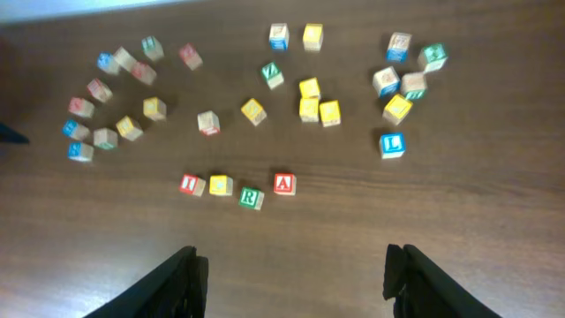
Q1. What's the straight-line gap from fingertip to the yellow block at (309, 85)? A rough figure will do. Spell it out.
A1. Four hundred forty millimetres.

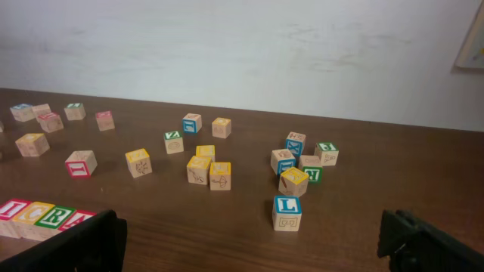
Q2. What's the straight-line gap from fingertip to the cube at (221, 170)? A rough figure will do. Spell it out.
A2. Two hundred sixty-nine millimetres.

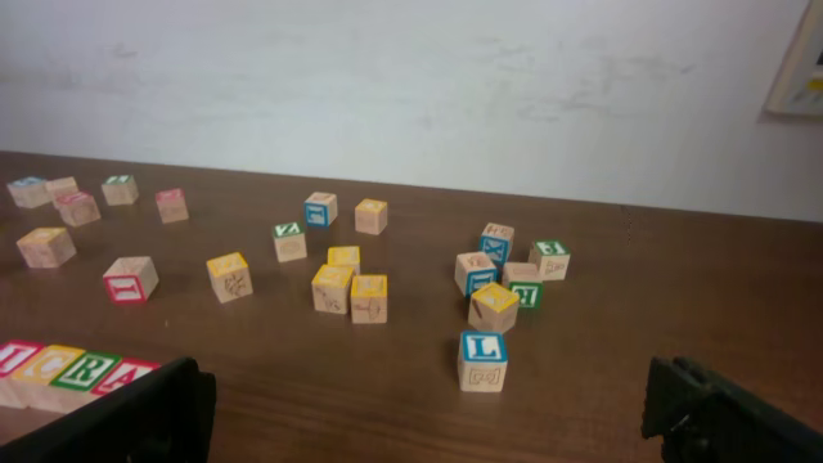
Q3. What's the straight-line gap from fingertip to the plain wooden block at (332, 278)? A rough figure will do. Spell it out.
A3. Two hundred eighty-five millimetres.

